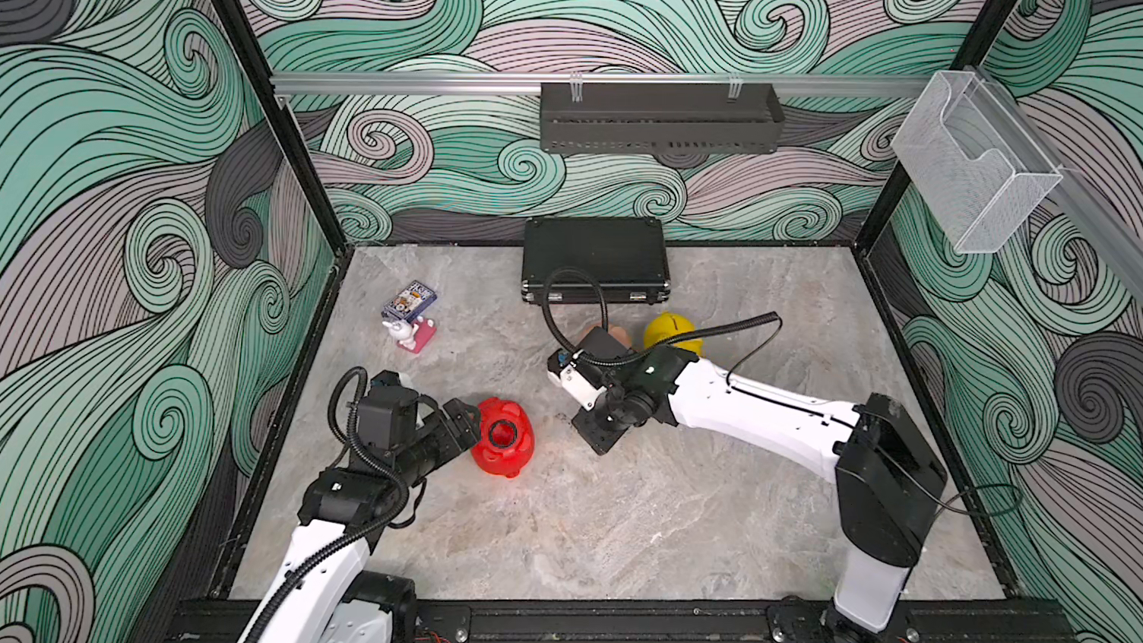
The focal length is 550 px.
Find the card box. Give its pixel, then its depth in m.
(416, 297), 1.122 m
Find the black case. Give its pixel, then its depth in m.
(590, 260), 1.145 m
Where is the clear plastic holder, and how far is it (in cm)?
(970, 163), 80.6 cm
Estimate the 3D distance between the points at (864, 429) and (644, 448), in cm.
47.3
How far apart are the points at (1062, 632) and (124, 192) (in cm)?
136.5
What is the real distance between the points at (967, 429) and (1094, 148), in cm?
48.7
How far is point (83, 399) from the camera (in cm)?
63.4
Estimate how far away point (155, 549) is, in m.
0.737
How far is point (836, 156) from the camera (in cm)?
111.7
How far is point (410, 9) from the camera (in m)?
0.899
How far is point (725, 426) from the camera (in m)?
0.568
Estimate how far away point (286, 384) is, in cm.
105.9
